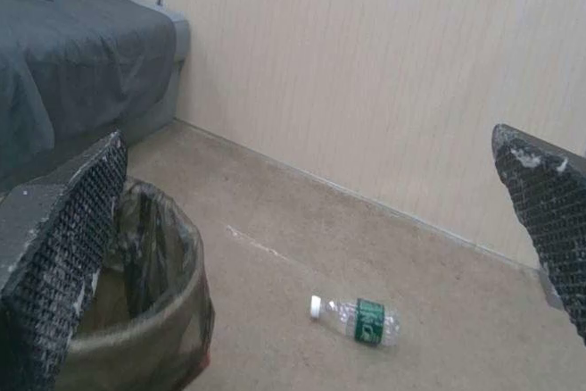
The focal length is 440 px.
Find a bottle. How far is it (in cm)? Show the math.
Position in the image: (363, 320)
Edge pixels: (310, 308), (399, 330)
Size in the image = sqrt((399 - 310)^2 + (330 - 308)^2) = 92 px
Physical size ≈ 18.4 cm
Depth = focal length * physical size / size in the image = 440 * 18.4 / 92 = 88.0 cm
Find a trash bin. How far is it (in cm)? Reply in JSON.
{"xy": [140, 345], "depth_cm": 41.0}
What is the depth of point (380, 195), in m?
1.403
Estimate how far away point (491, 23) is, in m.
1.183
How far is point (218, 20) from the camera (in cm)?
146.6
